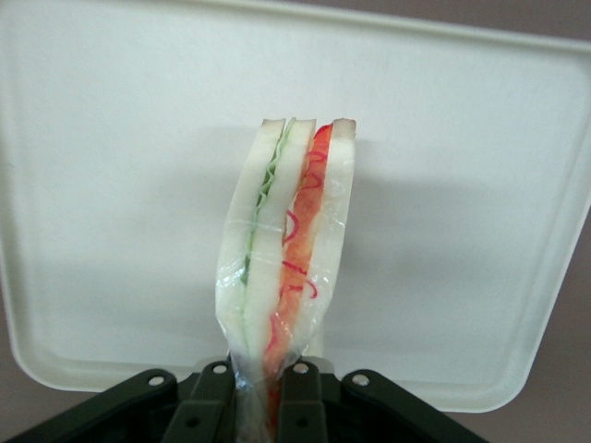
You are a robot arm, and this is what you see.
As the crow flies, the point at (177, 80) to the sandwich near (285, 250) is 14 cm.
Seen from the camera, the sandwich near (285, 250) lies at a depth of 13 cm.
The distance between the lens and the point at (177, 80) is 21 cm.
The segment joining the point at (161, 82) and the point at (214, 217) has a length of 9 cm.
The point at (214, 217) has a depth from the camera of 24 cm.
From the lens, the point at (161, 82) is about 21 cm away.
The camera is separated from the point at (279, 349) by 12 cm.
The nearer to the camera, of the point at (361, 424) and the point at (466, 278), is the point at (361, 424).
